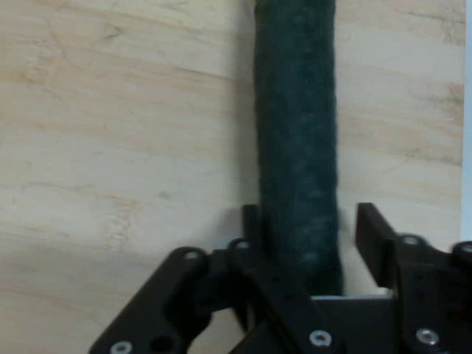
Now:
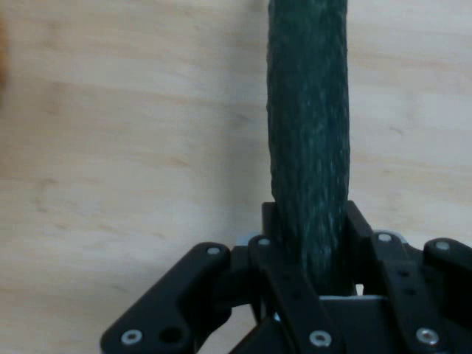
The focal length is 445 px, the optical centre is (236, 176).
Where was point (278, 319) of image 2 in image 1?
on the gripper
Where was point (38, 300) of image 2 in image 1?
out of view
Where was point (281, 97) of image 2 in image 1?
moved
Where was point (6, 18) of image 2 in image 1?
out of view
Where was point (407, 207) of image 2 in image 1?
hidden
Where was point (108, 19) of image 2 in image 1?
out of view
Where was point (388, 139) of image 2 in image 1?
hidden
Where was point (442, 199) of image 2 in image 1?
[353, 145]
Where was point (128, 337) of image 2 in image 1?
on the gripper
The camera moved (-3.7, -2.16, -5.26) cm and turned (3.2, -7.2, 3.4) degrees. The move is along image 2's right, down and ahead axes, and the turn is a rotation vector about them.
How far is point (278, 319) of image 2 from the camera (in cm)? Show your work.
In image 1: it moves with the camera, so can't triangulate
Depth by eye ≈ 10.9 cm
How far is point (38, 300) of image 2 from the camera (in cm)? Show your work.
In image 1: out of view, so can't triangulate
Depth by eye ≈ 25.6 cm
